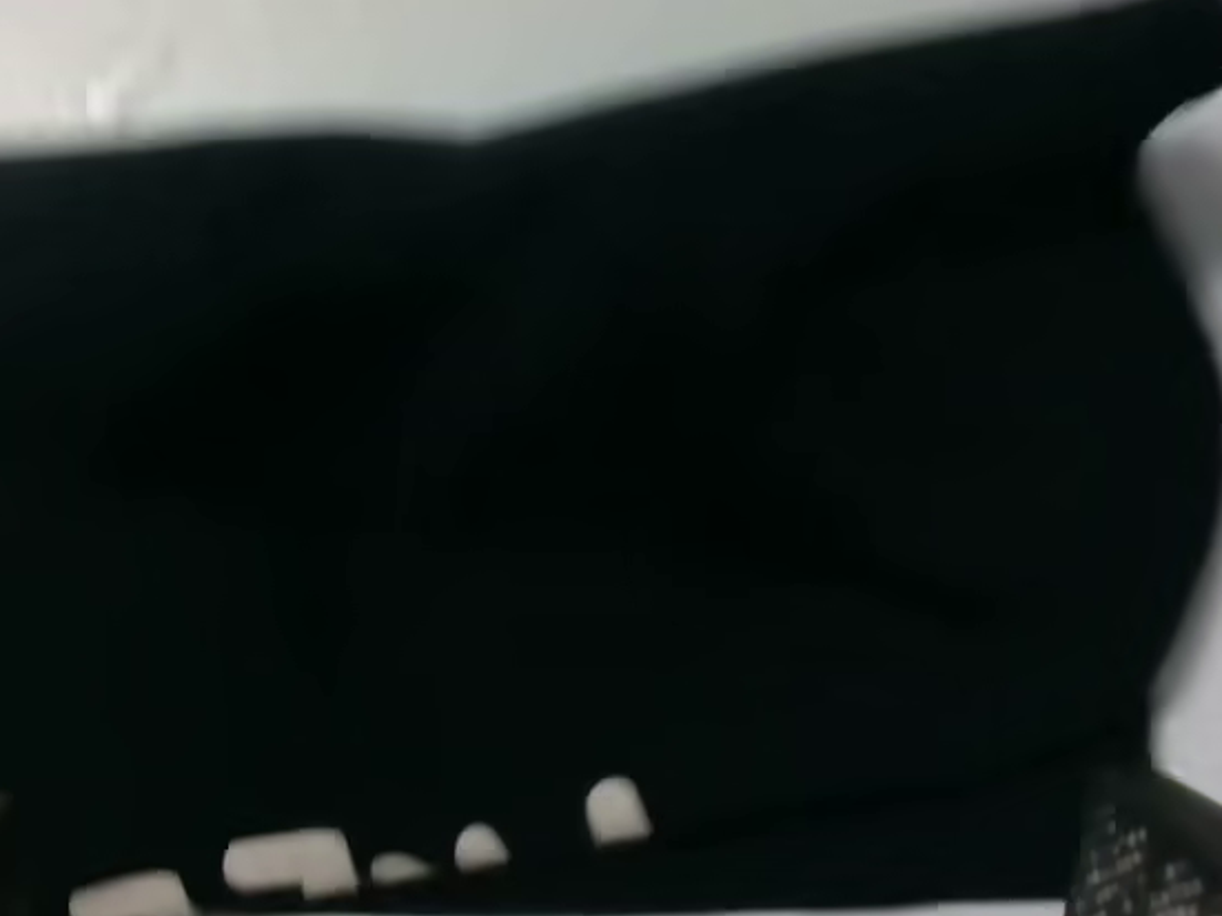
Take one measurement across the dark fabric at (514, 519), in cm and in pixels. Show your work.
Actual span ≈ 20.1 cm
Edge pixels: (505, 138), (524, 907)
Apparent span = √((524 − 505)² + (907 − 138)²) = 769 px
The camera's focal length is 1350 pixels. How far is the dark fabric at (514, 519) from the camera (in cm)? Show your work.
Distance = focal length × actual span ÷ apparent span = 1350 × 20.1 ÷ 769 = 35.3 cm
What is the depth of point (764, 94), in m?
0.347
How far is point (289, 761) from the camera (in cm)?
34.9
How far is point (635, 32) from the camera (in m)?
0.379
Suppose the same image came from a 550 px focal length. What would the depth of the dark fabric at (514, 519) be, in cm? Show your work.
Distance = focal length × actual span ÷ apparent span = 550 × 20.1 ÷ 769 = 14.4 cm
